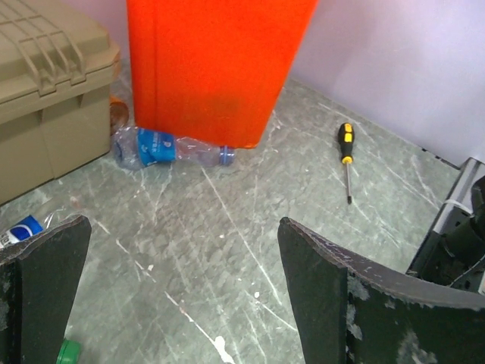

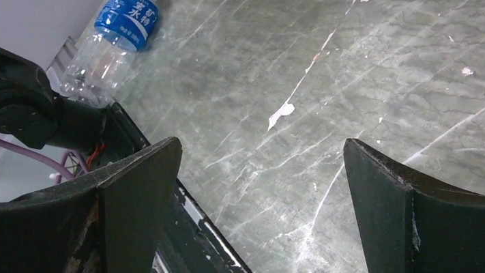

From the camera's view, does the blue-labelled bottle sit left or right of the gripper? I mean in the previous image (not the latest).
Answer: left
